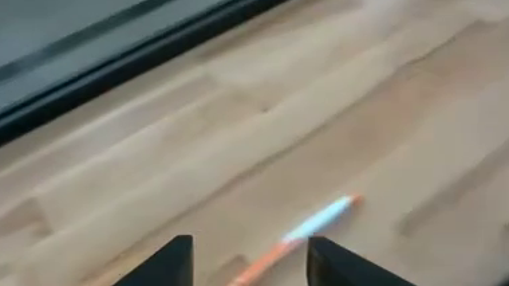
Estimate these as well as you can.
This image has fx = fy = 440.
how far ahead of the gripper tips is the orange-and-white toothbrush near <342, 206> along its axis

17.9 centimetres.

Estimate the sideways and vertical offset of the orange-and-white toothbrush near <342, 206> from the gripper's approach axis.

Right: 8.1 centimetres; down: 6.6 centimetres.

